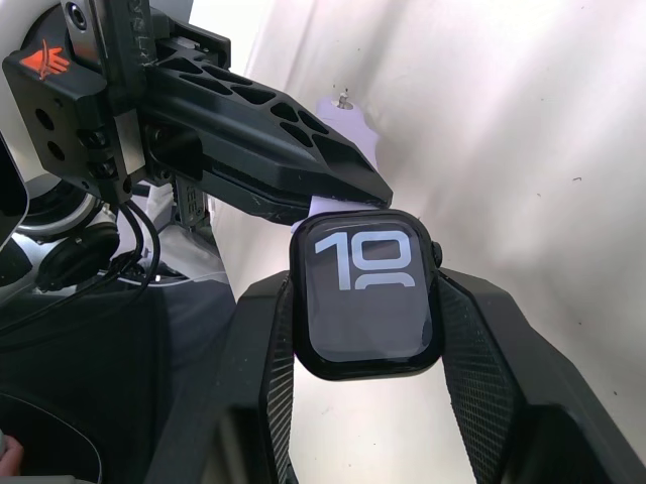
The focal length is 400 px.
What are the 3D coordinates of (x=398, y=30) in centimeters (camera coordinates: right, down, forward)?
(3.3, -9.7, 18.0)

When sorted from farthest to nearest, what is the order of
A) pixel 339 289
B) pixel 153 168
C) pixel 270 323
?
pixel 153 168 > pixel 339 289 > pixel 270 323

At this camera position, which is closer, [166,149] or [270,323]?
[270,323]

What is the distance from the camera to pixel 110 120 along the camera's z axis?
103mm

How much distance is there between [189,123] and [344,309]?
0.210 feet

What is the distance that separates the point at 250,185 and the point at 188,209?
0.121 feet

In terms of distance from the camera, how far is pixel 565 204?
0.109m

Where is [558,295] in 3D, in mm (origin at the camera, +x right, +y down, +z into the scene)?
(64, 15, 108)

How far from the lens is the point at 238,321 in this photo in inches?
2.82

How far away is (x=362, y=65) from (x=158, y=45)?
0.378ft

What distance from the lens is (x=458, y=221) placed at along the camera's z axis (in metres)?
0.140

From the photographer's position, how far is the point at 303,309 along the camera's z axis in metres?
0.092

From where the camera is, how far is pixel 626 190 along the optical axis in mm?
98

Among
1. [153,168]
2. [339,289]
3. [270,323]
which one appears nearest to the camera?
[270,323]

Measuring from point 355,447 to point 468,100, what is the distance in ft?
0.490

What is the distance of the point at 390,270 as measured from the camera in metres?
0.093

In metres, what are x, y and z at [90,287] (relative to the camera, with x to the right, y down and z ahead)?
(-0.197, 0.039, 0.329)

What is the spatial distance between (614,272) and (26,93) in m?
0.157

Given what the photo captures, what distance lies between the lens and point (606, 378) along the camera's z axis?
9.7 cm

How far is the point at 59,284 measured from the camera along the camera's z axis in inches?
11.95

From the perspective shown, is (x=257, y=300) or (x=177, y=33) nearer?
(x=257, y=300)

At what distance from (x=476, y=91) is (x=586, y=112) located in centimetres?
4.0

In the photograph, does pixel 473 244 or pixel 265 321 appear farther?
pixel 473 244
